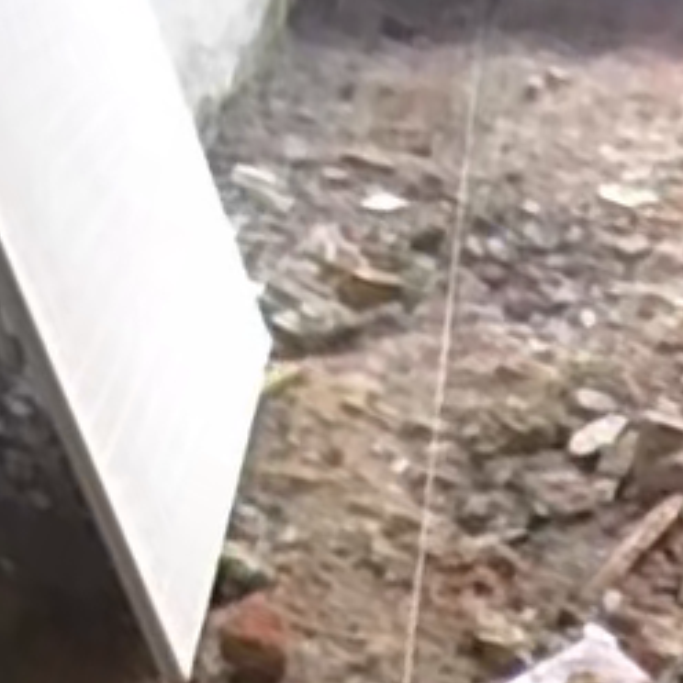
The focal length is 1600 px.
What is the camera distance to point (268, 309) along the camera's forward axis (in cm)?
166.3

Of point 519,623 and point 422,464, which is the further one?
point 422,464

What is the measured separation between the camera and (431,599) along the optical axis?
115.0cm

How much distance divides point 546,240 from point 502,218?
81 mm

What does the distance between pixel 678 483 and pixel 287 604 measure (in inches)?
13.96

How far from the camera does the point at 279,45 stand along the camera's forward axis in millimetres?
2788

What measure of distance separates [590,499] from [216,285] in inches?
18.32

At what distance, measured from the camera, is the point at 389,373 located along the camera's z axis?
4.989ft

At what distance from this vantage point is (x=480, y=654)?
1.072 meters

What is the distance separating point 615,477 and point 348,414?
25.5cm

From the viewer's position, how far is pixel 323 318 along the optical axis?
1.662 meters

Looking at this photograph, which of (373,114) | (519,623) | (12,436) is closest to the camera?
(519,623)

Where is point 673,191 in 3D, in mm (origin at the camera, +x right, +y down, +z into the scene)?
(428, -194, 2046)

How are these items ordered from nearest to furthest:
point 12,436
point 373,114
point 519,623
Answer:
1. point 519,623
2. point 12,436
3. point 373,114

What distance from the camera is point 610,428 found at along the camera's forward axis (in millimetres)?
1374

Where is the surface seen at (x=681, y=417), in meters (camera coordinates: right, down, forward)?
(0.304, 0.067, 1.409)

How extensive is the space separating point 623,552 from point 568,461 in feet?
0.416

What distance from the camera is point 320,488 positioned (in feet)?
4.292

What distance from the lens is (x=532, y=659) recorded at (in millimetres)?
1066

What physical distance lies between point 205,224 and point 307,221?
0.453 metres

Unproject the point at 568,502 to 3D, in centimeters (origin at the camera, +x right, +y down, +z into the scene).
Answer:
(18.2, 12.9, 126.9)
